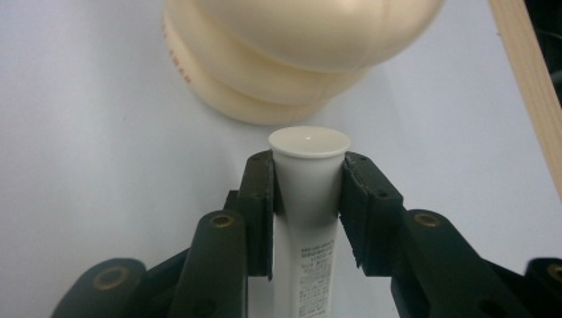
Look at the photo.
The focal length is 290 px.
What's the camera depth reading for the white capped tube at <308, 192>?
Along the camera's viewing axis, the white capped tube at <308, 192> is 3.4 inches out.
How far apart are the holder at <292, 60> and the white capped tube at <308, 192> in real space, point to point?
From the holder at <292, 60> to the white capped tube at <308, 192> it is 1.6 inches.
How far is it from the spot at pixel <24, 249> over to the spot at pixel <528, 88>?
The segment joining the spot at pixel <24, 249> and the spot at pixel <528, 88> has a length of 16.2 inches.
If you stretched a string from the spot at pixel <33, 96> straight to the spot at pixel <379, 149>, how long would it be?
A string stretched from the spot at pixel <33, 96> to the spot at pixel <379, 149> would measure 7.6 inches.
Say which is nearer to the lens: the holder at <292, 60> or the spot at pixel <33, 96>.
Looking at the holder at <292, 60> and the spot at pixel <33, 96>, the camera sits closer to the holder at <292, 60>.
